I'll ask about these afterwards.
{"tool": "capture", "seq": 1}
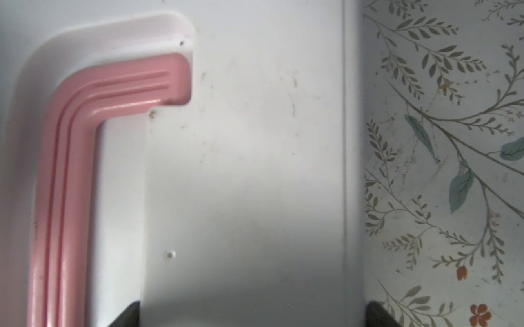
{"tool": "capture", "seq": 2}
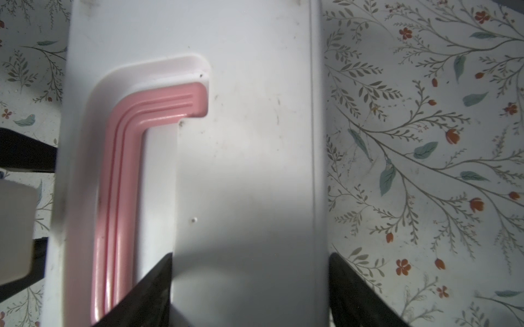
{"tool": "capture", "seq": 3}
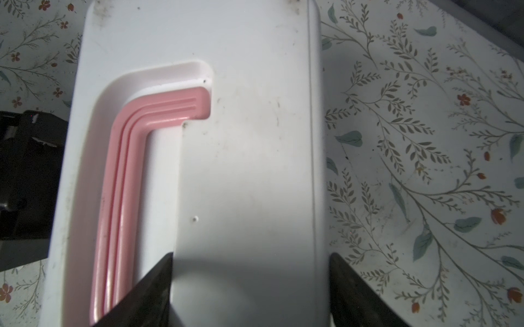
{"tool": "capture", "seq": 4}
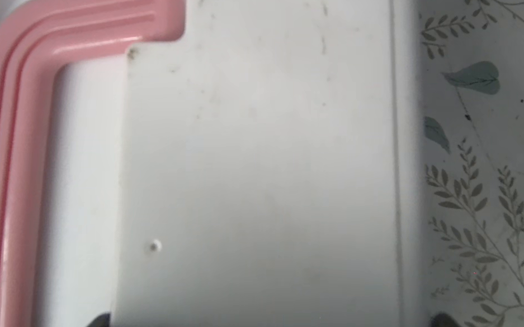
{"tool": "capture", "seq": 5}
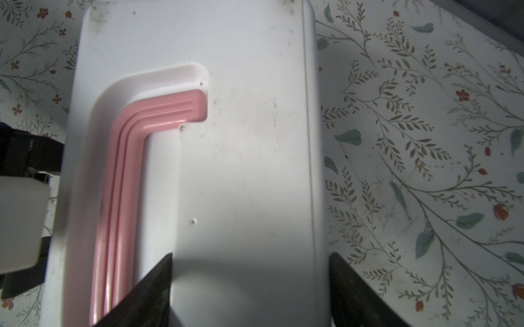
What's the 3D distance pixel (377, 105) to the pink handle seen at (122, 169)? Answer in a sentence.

Going straight from pixel (377, 105) to the pink handle seen at (122, 169) covers 0.262 m.

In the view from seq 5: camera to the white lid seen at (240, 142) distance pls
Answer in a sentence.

The camera sees the white lid seen at (240, 142) at a depth of 0.090 m.

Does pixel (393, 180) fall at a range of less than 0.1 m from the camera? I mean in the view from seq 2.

no

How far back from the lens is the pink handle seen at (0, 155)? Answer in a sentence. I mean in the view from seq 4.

Relative to the camera, the pink handle seen at (0, 155) sits at a depth of 0.099 m.

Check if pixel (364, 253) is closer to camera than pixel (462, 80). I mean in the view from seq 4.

yes

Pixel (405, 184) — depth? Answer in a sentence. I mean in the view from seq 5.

From the lens, pixel (405, 184) is about 0.206 m away.

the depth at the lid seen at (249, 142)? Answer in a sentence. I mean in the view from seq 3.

By my estimate, the lid seen at (249, 142) is 0.089 m from the camera.

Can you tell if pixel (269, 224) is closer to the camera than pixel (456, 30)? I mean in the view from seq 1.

yes

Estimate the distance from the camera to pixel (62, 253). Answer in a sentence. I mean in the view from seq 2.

From where the picture was taken, pixel (62, 253) is about 0.086 m away.

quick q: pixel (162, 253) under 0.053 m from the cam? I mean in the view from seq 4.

no

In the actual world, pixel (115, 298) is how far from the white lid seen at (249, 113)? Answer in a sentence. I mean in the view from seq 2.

The white lid seen at (249, 113) lies at a distance from pixel (115, 298) of about 0.106 m.

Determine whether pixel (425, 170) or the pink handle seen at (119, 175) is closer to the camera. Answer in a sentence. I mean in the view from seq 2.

Comparing how far pixel (425, 170) and the pink handle seen at (119, 175) are from the camera, the nearer is the pink handle seen at (119, 175).

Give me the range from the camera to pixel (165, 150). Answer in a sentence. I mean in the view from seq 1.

By my estimate, pixel (165, 150) is 0.084 m from the camera.

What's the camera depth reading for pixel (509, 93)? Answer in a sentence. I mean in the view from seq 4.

Pixel (509, 93) is at a depth of 0.207 m.

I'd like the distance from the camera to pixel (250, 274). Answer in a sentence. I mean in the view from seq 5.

By my estimate, pixel (250, 274) is 0.081 m from the camera.

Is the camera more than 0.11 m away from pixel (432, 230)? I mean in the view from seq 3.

yes

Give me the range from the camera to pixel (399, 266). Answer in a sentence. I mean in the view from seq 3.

From the lens, pixel (399, 266) is about 0.197 m away.

